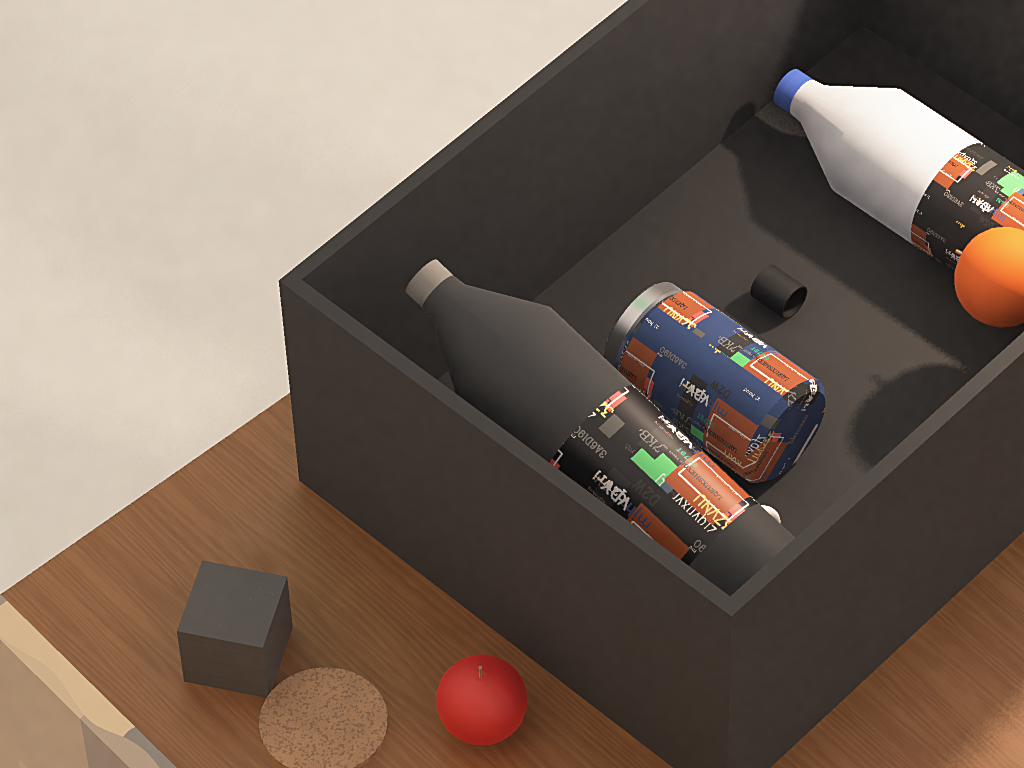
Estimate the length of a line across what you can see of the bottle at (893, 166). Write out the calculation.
Physical size ≈ 8.7 cm
Edge pixels: (864, 211), (932, 110)
Size in pixels = √((932 − 864)² + (211 − 110)²) = 122 px
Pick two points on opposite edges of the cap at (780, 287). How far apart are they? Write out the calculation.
Physical size ≈ 2.8 cm
Edge pixels: (767, 307), (789, 275)
Size in pixels = √((789 − 767)² + (307 − 275)²) = 39 px
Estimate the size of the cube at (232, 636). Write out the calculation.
Physical size ≈ 8.2 cm
Edge pixels: (223, 688), (246, 569)
Size in pixels = √((246 − 223)² + (688 − 569)²) = 121 px
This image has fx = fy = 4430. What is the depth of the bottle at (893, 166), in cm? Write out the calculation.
Distance from the camera = focal length × physical size / size in pixels = 4430 × 8.7 / 122 = 315.9 cm
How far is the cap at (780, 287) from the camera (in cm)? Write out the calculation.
Distance from the camera = focal length × physical size / size in pixels = 4430 × 2.8 / 39 = 318.1 cm
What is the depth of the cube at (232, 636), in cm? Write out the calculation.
Distance from the camera = focal length × physical size / size in pixels = 4430 × 8.2 / 121 = 300.2 cm
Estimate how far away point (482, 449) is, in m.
2.857
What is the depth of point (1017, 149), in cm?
326.5
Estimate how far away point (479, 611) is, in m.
3.012
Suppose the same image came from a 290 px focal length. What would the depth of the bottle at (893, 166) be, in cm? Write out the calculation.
Distance from the camera = focal length × physical size / size in pixels = 290 × 8.7 / 122 = 20.7 cm
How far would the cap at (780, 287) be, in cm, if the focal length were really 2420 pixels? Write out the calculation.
Distance from the camera = focal length × physical size / size in pixels = 2420 × 2.8 / 39 = 173.7 cm
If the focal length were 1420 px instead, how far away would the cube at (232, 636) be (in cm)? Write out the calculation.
Distance from the camera = focal length × physical size / size in pixels = 1420 × 8.2 / 121 = 96.2 cm
